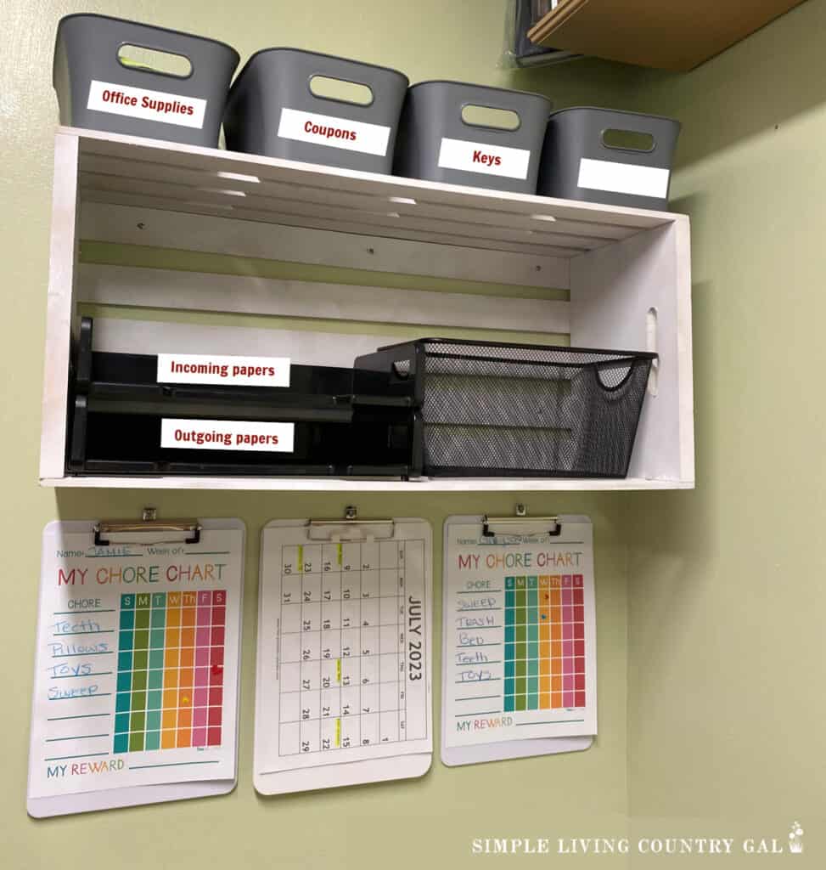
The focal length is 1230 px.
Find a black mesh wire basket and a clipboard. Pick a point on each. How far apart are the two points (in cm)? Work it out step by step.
Black mesh wire basket: pixel (515, 406), depth ≈ 129.4 cm
Clipboard: pixel (112, 675), depth ≈ 131.5 cm
Gap across the image ≈ 51.8 cm
Depth gap = 131.5 - 129.4 = 2.1 cm
Straight-line distance = √(gap across the image² + depth gap²) = √(51.8² + 2.1²) = 51.8 cm
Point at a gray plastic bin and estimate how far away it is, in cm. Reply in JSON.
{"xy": [312, 115], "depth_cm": 121.7}
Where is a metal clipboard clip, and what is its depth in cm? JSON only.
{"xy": [145, 528], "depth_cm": 132.1}
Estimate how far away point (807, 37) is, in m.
1.290
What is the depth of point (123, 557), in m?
1.325
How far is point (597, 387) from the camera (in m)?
1.340
